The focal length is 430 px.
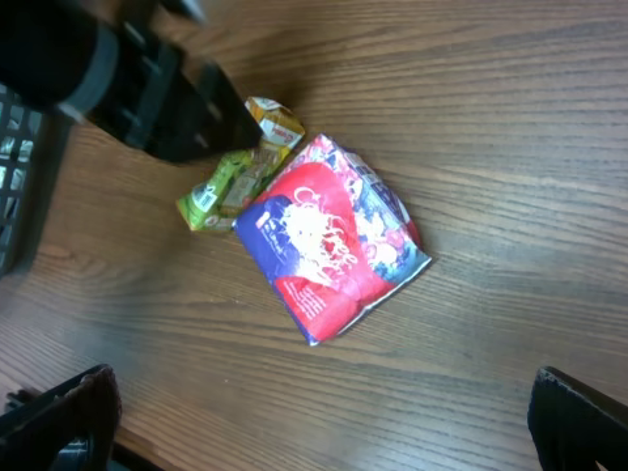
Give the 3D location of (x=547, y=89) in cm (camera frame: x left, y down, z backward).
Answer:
(-18.0, -11.3, -32.1)

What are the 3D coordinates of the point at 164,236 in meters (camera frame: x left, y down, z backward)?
(0.170, 0.001, -0.486)

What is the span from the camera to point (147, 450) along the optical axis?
1.589 feet

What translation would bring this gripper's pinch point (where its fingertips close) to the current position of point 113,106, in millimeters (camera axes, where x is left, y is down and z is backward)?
(118, -109, -151)

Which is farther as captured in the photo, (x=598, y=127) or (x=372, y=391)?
(x=372, y=391)

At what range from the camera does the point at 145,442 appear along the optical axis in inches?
19.12

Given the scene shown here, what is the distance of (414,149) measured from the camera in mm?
365

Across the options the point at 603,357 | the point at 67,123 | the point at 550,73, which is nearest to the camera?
the point at 603,357

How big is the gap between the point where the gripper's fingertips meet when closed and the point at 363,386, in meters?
0.301

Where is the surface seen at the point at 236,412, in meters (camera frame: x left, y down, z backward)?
(0.079, 0.181, -0.433)

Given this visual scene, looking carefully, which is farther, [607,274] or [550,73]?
[550,73]

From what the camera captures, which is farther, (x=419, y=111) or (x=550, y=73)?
(x=419, y=111)

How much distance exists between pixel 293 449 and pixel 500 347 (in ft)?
0.706

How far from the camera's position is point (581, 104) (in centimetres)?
31.1

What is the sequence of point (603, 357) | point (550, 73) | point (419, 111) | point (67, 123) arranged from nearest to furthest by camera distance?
point (603, 357), point (550, 73), point (419, 111), point (67, 123)

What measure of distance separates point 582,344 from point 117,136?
0.347 m

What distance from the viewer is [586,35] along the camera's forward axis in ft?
1.019

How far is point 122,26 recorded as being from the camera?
251mm

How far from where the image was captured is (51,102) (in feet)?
0.756

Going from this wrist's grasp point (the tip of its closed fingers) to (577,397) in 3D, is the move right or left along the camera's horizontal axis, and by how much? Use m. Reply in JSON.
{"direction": "right", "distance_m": 0.047}

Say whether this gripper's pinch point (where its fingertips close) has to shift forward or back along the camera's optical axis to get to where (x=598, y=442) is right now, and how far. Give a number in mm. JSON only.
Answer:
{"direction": "back", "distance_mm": 24}

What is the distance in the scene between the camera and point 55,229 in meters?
0.573

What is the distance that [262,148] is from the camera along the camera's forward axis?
0.379 metres

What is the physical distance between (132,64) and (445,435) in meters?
0.351

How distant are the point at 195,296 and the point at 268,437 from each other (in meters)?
0.164

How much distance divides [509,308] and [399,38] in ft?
0.817

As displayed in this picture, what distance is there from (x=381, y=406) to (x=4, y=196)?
0.513 meters
